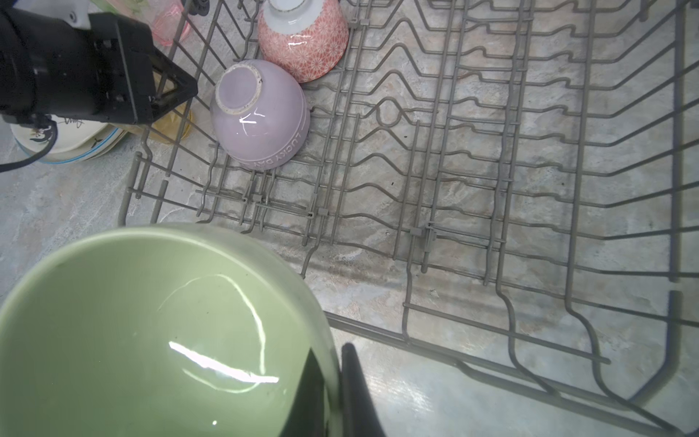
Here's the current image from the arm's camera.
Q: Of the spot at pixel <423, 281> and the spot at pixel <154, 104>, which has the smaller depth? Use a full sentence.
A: In the comparison between the spot at pixel <423, 281> and the spot at pixel <154, 104>, the closer to the camera is the spot at pixel <154, 104>.
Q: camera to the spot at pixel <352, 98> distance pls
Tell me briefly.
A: The depth of the spot at pixel <352, 98> is 302 millimeters.
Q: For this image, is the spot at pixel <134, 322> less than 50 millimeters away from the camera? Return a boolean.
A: False
